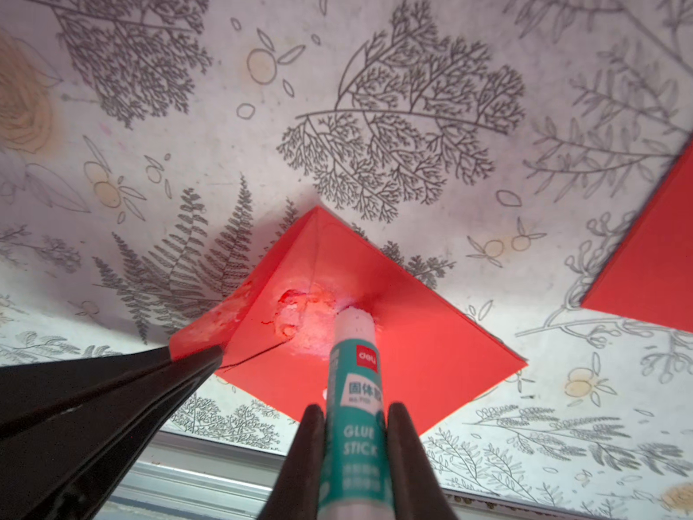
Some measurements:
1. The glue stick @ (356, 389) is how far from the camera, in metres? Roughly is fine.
About 0.08 m from the camera.
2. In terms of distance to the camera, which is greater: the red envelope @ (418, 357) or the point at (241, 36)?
It's the red envelope @ (418, 357).
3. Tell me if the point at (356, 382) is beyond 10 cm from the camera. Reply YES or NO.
NO
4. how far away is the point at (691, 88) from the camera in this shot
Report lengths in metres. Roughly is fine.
Depth: 0.07 m.
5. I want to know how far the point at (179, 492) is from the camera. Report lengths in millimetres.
The depth is 204 mm.
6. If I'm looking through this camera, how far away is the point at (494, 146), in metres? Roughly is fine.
I'd say 0.08 m.
